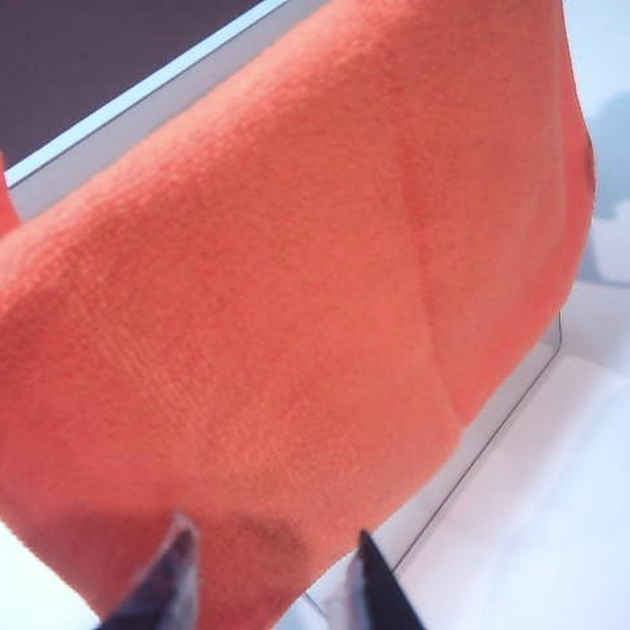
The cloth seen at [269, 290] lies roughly 6.9 centimetres from the fingertips.
